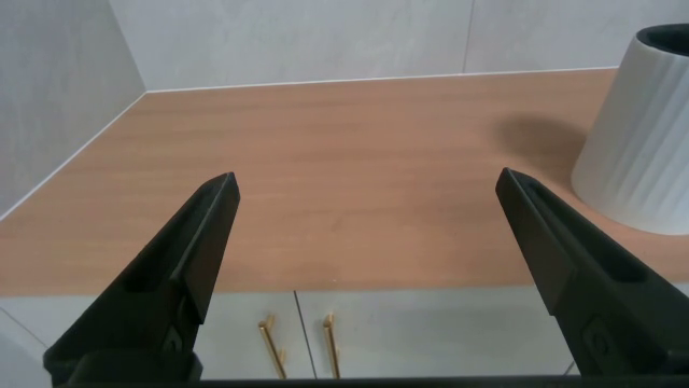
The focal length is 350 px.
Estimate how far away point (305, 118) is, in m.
0.716
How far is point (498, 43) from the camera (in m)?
0.813
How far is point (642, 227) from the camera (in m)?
0.423
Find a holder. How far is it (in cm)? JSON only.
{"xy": [641, 139], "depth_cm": 38.3}
